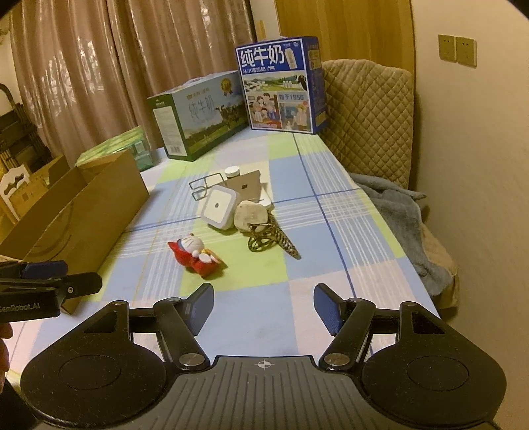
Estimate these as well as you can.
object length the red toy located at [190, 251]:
0.064 m.
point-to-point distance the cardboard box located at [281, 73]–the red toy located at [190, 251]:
0.530 m.
